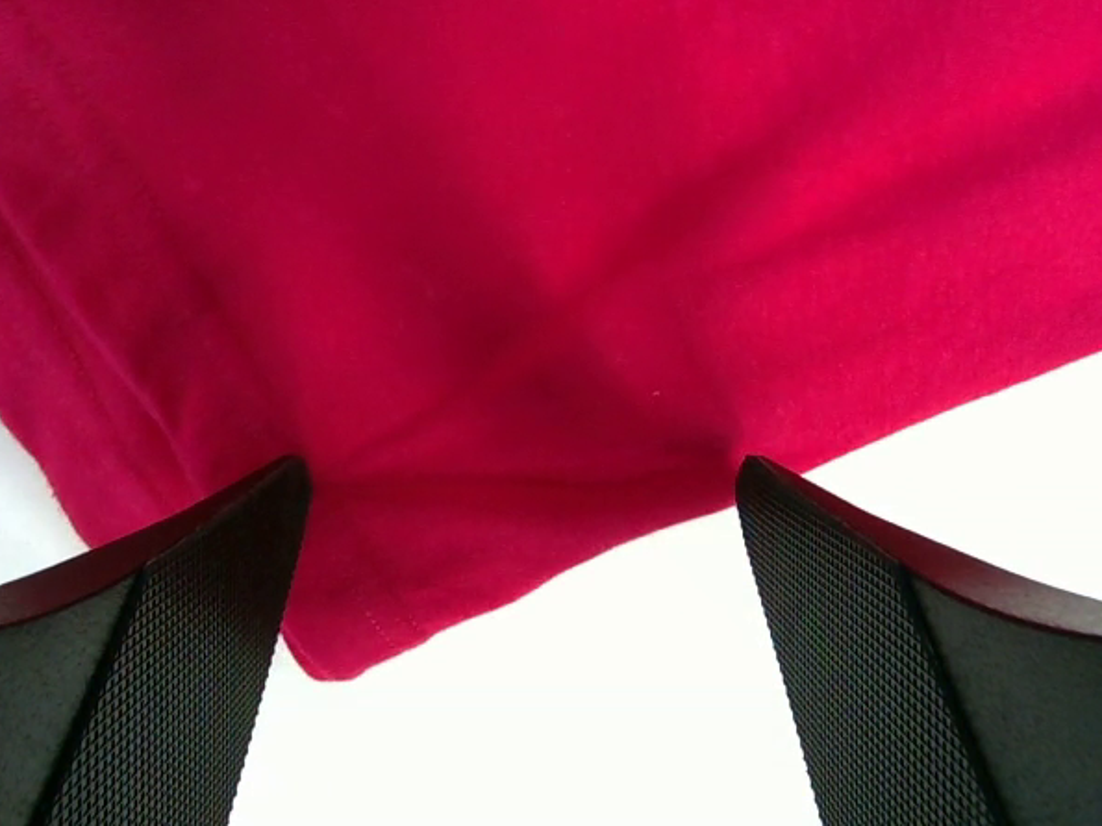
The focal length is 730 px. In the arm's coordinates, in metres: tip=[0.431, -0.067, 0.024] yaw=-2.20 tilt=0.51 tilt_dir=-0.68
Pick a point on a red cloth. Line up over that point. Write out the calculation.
Red cloth: pixel (521, 232)
Going straight down, the gripper lands at: (520, 463)
Error right in the picture ≈ 0.000 m
Error up in the picture ≈ 0.049 m
Picture right, in the arm's axes = (cos(yaw), sin(yaw)) = (cos(-2.20), sin(-2.20)) = (-0.589, -0.808)
Picture up, in the arm's axes = (-sin(yaw), cos(yaw)) = (0.808, -0.589)
Move = error right × picture right + error up × picture up = 0.000 × (-0.589, -0.808) + 0.049 × (0.808, -0.589) = (0.040, -0.029) m
New position = tip + move = (0.431, -0.067) + (0.040, -0.029) = (0.471, -0.096) m
Length of the move = √(0.040² + (-0.029)²) = 0.049 m
Lined up before moving (within 0.02 m)? 0.049 ≥ 0.02, so no
